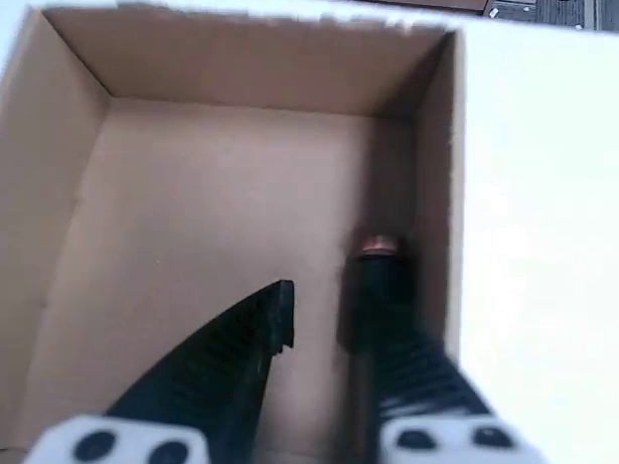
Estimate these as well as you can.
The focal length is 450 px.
please estimate depth for pixel [113, 227]
=> Approx. 19.7 cm
Say how far pixel [545, 261] is from pixel [504, 224].
=> Approx. 2.1 cm
How far away from the viewer does pixel [545, 261] sit?
=> Approx. 18.2 cm
